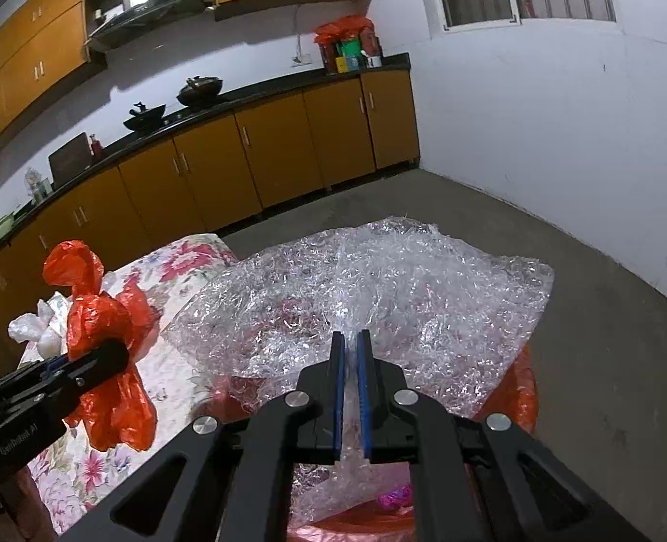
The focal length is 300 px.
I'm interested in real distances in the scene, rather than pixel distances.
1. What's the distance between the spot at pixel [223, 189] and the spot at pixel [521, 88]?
The spot at pixel [223, 189] and the spot at pixel [521, 88] are 1.68 m apart.
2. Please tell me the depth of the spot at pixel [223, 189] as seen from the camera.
Measured from the camera, the spot at pixel [223, 189] is 1.63 m away.
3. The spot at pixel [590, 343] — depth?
In this image, the depth of the spot at pixel [590, 343] is roughly 0.64 m.
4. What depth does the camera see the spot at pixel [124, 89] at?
From the viewpoint of this photo, the spot at pixel [124, 89] is 1.44 m away.
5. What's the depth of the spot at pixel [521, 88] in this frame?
The distance from the camera to the spot at pixel [521, 88] comes out to 0.96 m.
